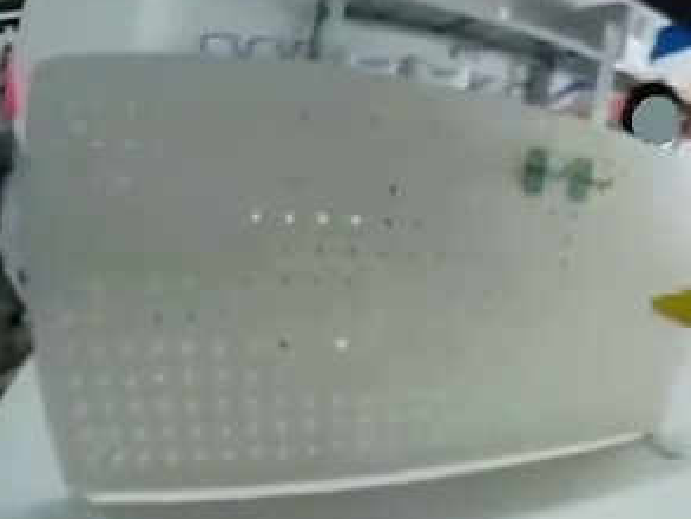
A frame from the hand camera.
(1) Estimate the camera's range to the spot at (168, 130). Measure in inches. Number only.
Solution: 13.5
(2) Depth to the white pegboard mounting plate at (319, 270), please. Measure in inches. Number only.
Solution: 15.6
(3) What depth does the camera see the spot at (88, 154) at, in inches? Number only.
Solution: 13.1
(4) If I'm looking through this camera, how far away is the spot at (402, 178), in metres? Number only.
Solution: 0.391
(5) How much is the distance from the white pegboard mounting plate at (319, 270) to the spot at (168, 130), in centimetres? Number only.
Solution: 16.1
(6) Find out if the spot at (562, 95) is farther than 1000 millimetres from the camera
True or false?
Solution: True
